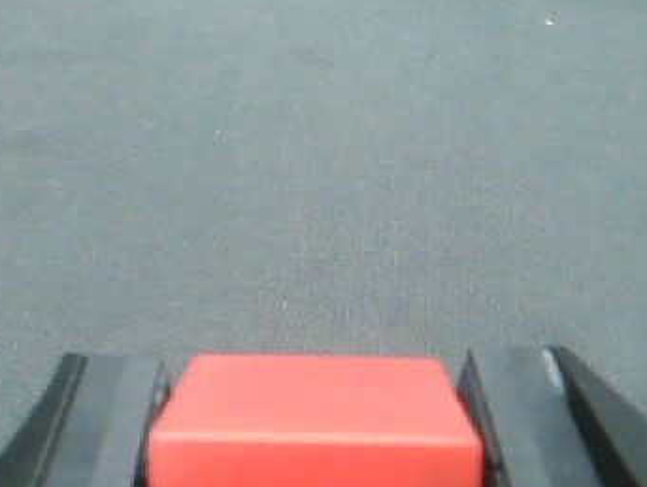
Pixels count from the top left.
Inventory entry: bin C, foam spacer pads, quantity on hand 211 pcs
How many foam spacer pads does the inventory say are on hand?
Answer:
211 pcs
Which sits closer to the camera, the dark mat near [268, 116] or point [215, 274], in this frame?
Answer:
point [215, 274]
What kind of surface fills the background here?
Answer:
It is a flat, dull grey surface with a fine, fabric-like or mat-like texture.
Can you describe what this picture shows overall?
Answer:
A red block-shaped object sits at the bottom of the view, between two dark gripper fingers. Beyond it stretches a mostly empty grey surface with a few tiny pale specks.
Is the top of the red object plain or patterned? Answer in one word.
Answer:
Plain
